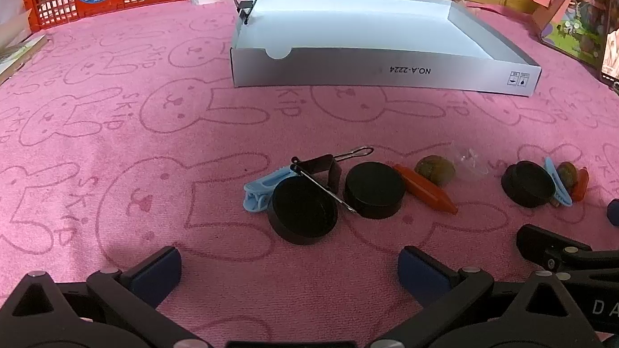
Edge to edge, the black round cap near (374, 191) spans 33 mm.
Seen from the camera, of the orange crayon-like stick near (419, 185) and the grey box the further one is the grey box.
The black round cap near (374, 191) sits 175 mm from the camera.
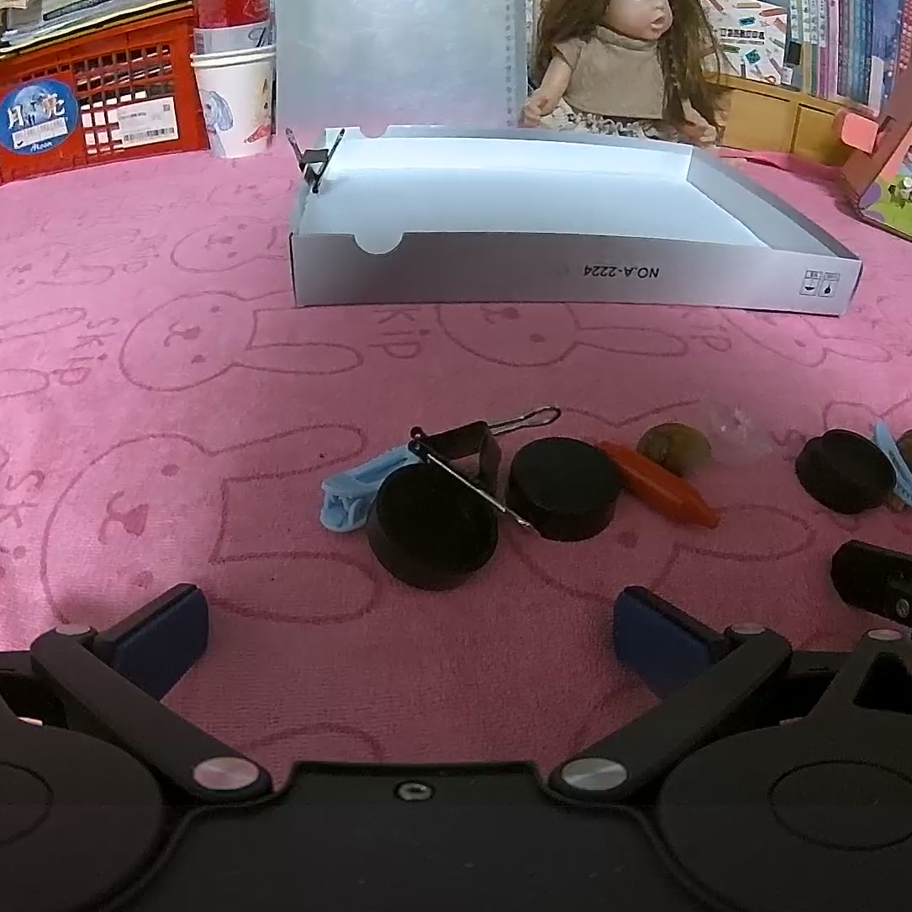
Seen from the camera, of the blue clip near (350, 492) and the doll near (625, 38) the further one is the doll.
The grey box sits 361 mm from the camera.
